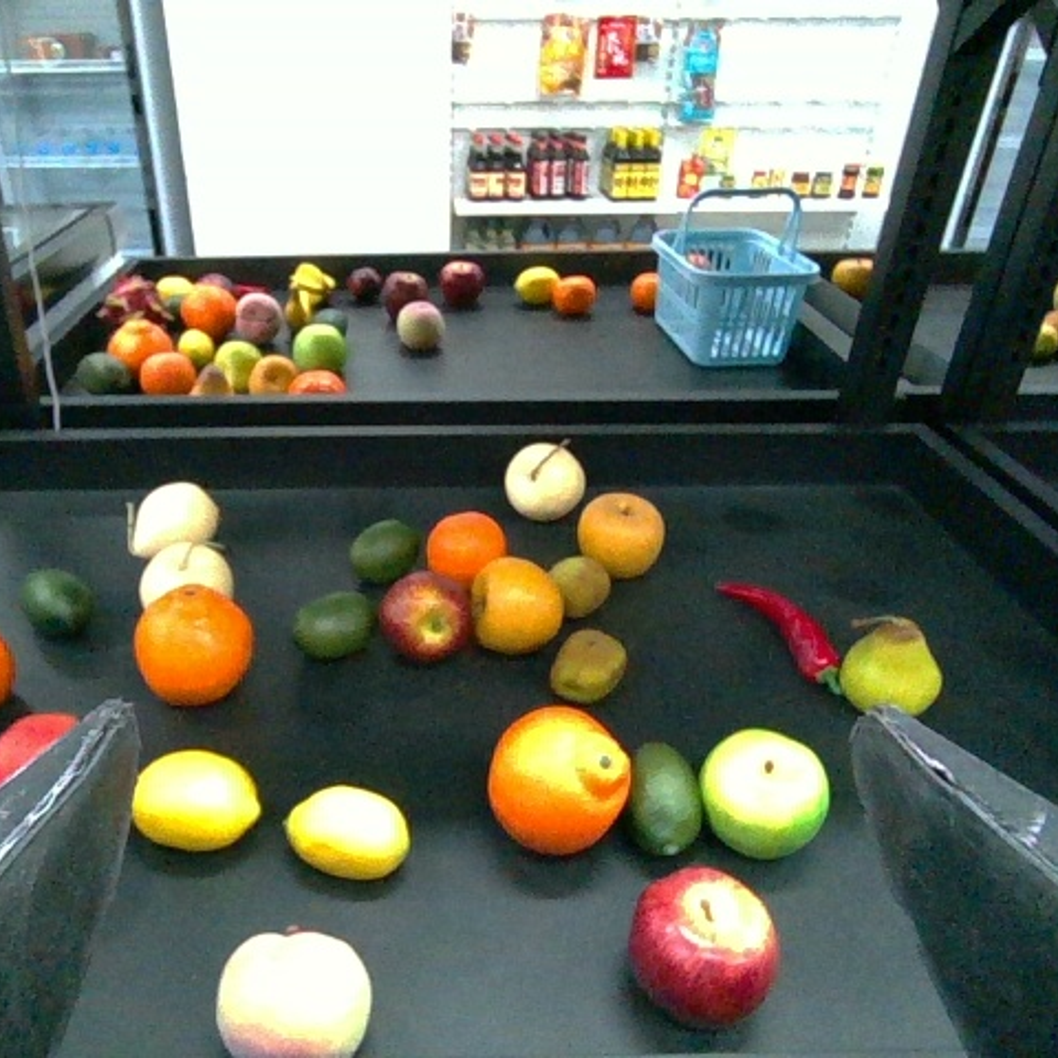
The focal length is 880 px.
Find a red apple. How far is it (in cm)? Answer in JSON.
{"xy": [699, 942], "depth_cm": 47.9}
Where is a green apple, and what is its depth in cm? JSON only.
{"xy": [763, 790], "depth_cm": 57.9}
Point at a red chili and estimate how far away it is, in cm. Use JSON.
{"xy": [783, 627], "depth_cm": 80.0}
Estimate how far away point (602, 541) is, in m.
0.874
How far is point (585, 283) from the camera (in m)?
1.607
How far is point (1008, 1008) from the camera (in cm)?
7.8
